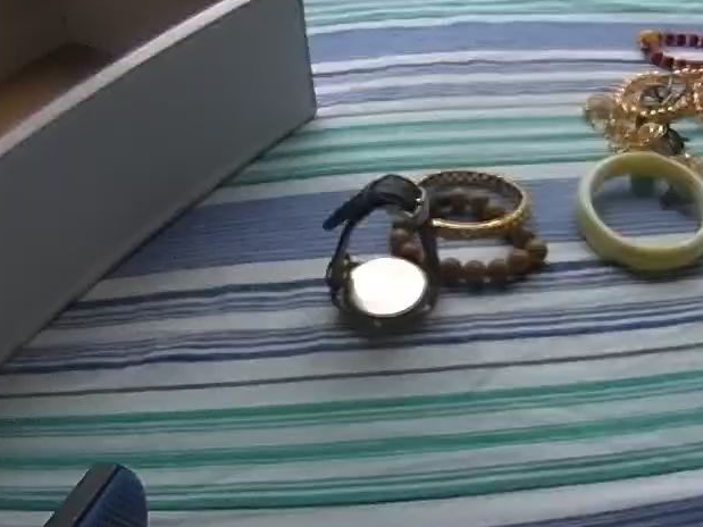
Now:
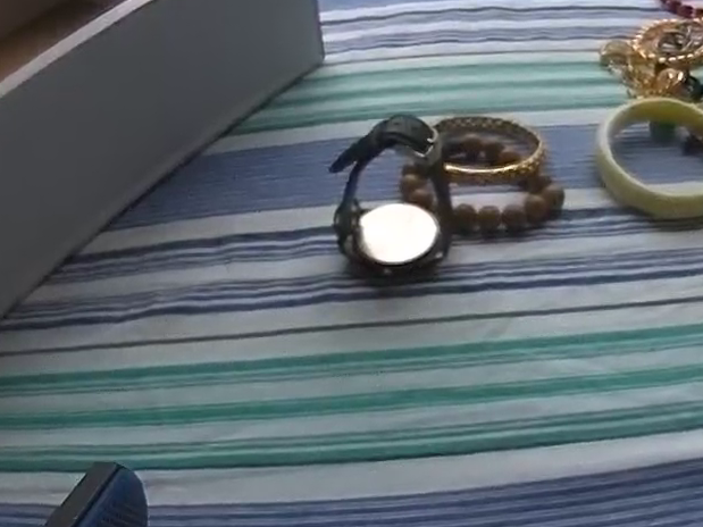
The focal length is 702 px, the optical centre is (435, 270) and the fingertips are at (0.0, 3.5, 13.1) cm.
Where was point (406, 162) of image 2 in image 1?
[395, 219]
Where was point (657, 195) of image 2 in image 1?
[636, 248]
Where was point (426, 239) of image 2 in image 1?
[415, 291]
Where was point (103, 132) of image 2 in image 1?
[103, 185]
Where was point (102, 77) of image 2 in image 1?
[102, 133]
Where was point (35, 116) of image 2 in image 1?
[37, 170]
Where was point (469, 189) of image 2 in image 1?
[455, 243]
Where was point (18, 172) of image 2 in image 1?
[21, 223]
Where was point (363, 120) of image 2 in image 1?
[354, 174]
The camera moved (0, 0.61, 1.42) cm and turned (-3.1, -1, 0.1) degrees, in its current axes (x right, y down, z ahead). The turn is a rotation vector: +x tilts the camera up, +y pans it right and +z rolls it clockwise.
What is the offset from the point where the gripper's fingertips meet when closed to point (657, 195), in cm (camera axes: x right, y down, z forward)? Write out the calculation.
In image 1: (636, 248)
Lens distortion: too large to triangulate
Estimated depth: about 31.0 cm
Right of the camera: about 10.2 cm
Down from the camera: about -3.4 cm
From the fingertips = (right, down, depth) - fingertips = (10.2, -3.4, 31.0) - (0.0, 3.5, 13.1) = (10.2, -6.9, 17.9) cm
Between the fingers? no
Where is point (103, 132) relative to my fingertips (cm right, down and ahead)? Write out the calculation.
In image 1: (103, 185)
Lens distortion: too large to triangulate
Estimated depth: about 30.1 cm
Right of the camera: about -15.7 cm
Down from the camera: about -6.5 cm
From the fingertips = (right, down, depth) - fingertips = (-15.7, -6.5, 30.1) - (0.0, 3.5, 13.1) = (-15.7, -10.0, 17.0) cm
Between the fingers? no
